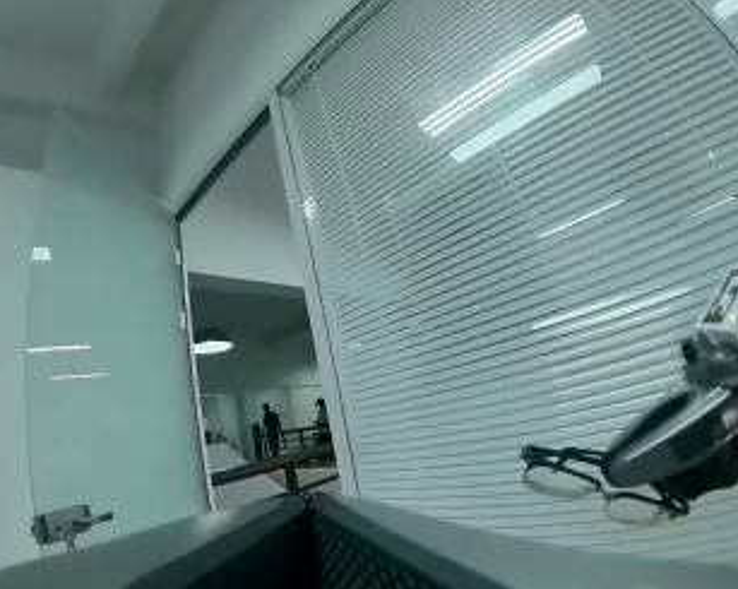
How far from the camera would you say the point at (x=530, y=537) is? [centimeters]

63.9 cm

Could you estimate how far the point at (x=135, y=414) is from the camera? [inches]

40.4 in

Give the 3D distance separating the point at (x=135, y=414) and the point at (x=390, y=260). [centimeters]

97.6 cm

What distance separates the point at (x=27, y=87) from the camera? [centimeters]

134.3 cm

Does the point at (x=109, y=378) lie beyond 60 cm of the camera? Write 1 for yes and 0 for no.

1

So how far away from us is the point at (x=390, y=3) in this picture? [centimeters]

95.0 cm

